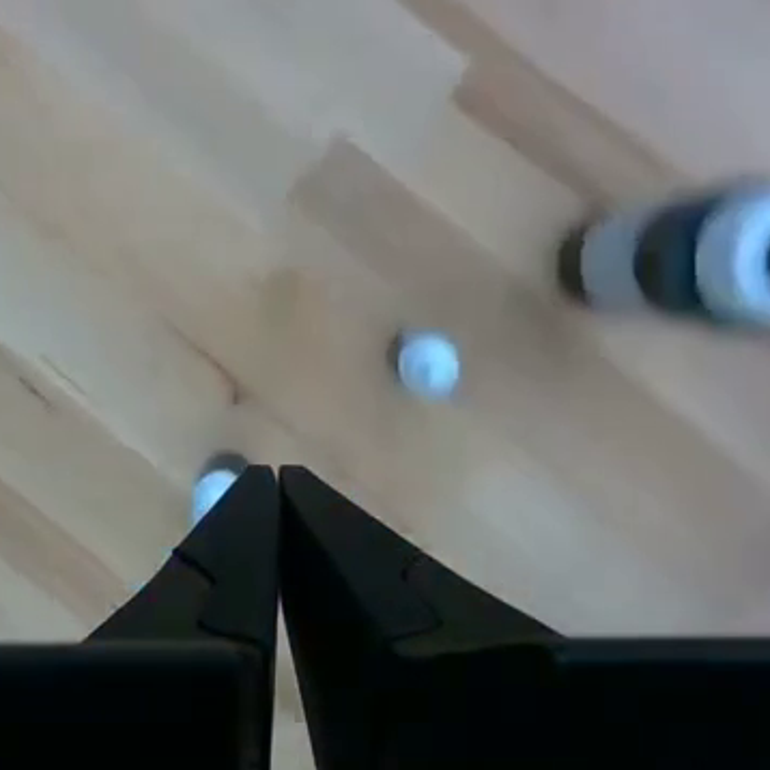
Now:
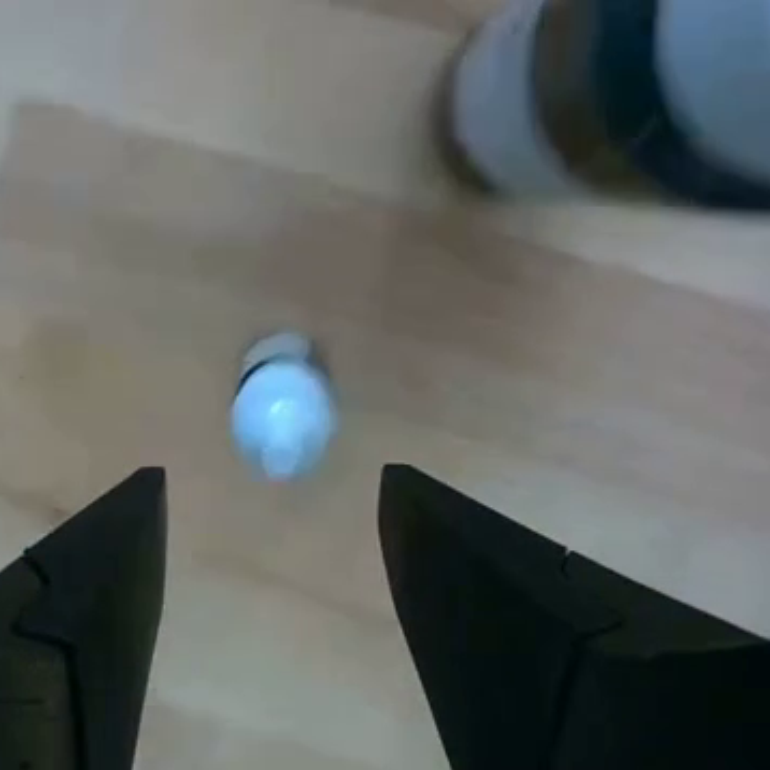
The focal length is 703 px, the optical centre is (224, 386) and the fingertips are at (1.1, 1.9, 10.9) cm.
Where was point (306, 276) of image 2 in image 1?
[457, 305]
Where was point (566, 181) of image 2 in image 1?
[641, 303]
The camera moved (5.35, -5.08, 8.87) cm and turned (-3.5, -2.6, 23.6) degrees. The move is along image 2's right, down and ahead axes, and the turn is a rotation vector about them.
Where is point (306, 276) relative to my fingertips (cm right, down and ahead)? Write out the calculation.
In image 1: (457, 305)
Lens distortion: small
Corrected for the turn = (457, 305) rotated by (3.5, 2.6, -23.6) degrees = (433, 165)
Shift in x = 433 - 306 = 127 px
Pixels from centre = 433 - 224 = 209 px
Depth = (focal length * move right - pixels from centre * move ahead) / shift = (703 * 5.35 - 209 * 8.87) / 127 = (3761.05 - 1853.83) / 127 = 1907.22 / 127 = 15.0 cm
Right of the camera = (x - centre x) * depth / focal length = (306 - 224) * 15.0 / 703 = 1.7 cm
Down from the camera = (y - centre y) * depth / focal length = (276 - 386) * 15.0 / 703 = -2.3 cm
Offset = (right, down, depth) - fingertips = (1.7, -2.3, 15.0) - (1.1, 1.9, 10.9) = (0.6, -4.2, 4.1) cm
Is that point where the fingertips would close? no
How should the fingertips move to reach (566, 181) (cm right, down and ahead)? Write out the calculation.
In image 1: (641, 303)
Lens distortion: small
Corrected for the turn = (641, 303) rotated by (3.5, 2.6, -23.6) degrees = (611, 83)
Shift in y = 83 - 181 = -98 px
Pixels from centre = 83 - 386 = -303 px
Depth = (focal length * move down - pixels from centre * move ahead) / shift = (703 * (-5.08) - (-303) * 8.87) / (-98) = (-3571.24 - (-2687.61)) / (-98) = -883.63 / (-98) = 9.0 cm
Right of the camera = (x - centre x) * depth / focal length = (566 - 224) * 9.0 / 703 = 4.4 cm
Down from the camera = (y - centre y) * depth / focal length = (181 - 386) * 9.0 / 703 = -2.6 cm
Offset = (right, down, depth) - fingertips = (4.4, -2.6, 9.0) - (1.1, 1.9, 10.9) = (3.3, -4.5, -1.9) cm
Is that point where the fingertips would close? no
